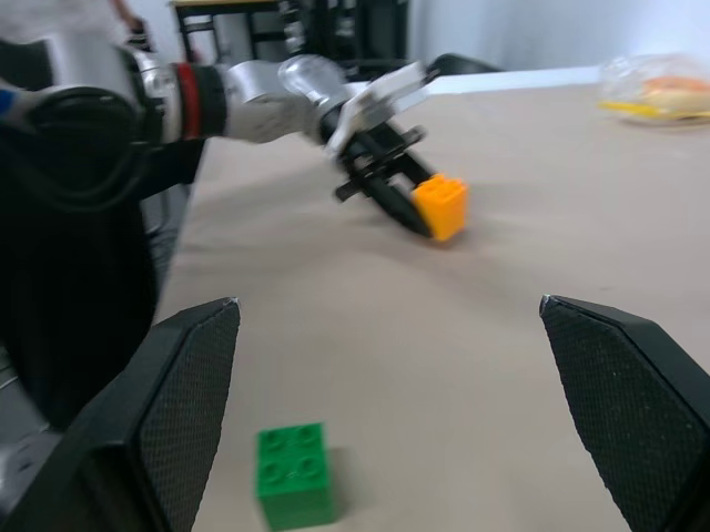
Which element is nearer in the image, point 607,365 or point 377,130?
point 607,365

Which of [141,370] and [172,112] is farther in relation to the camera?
[172,112]

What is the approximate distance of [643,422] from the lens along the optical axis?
68 millimetres

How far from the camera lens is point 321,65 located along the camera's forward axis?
1.317 ft

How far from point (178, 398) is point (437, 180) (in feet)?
1.04

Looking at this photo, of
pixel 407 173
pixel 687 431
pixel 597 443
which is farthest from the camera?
pixel 407 173

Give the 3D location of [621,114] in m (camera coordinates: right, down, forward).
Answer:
(0.387, -0.216, 0.618)

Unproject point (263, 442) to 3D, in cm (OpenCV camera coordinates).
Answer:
(-3.7, 7.6, 18.7)

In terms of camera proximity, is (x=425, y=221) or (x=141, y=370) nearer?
(x=141, y=370)

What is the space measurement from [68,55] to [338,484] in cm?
32.0

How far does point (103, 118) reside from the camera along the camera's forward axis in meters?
0.31

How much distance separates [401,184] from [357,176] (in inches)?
2.30

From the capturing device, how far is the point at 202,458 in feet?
0.25

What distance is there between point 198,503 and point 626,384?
74 millimetres

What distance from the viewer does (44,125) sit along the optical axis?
0.29 m

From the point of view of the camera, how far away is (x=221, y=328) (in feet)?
0.28

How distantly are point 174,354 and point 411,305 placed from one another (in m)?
0.25

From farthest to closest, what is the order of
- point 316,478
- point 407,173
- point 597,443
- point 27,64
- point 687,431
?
point 407,173 > point 27,64 > point 316,478 > point 597,443 > point 687,431

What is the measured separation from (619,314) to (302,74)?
368 mm

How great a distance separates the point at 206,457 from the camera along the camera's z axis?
0.254ft

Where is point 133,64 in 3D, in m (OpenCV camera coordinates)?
(-0.164, -0.153, 0.329)

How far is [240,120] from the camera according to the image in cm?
37.2

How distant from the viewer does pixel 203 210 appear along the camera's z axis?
435 mm
